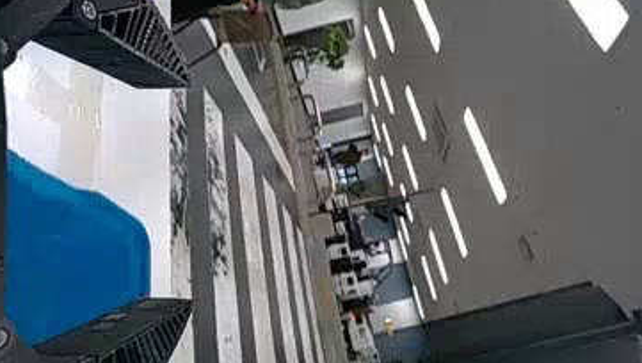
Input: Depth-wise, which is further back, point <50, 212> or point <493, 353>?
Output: point <493, 353>
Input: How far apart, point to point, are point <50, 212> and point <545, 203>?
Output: 3.56 m
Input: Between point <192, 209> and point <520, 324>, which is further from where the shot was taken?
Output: point <192, 209>
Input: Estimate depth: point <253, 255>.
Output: 3.43 m
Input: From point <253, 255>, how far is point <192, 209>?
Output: 1.10 m
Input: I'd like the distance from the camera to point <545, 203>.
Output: 3.17 m
